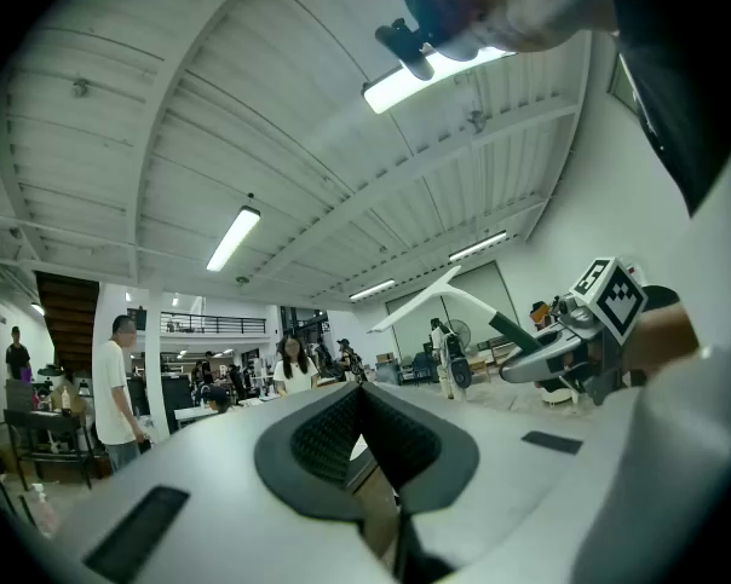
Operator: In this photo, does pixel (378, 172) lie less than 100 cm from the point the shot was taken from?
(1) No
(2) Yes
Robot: 1
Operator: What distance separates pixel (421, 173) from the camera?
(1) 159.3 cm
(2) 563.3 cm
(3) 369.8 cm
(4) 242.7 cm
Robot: 1
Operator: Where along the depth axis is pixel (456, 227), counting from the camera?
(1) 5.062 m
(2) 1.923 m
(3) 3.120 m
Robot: 3
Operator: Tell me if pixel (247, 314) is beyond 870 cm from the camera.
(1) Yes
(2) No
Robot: 2
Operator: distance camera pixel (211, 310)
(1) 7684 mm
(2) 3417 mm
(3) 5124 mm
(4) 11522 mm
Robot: 3
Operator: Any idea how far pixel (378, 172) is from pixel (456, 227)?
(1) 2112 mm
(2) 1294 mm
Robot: 1
